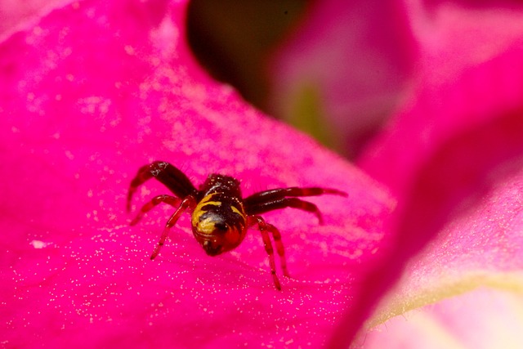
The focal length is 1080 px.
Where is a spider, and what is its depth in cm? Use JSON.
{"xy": [223, 210], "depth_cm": 6.3}
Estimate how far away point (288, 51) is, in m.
0.076
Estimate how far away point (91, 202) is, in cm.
5.2
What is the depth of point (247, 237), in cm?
5.9
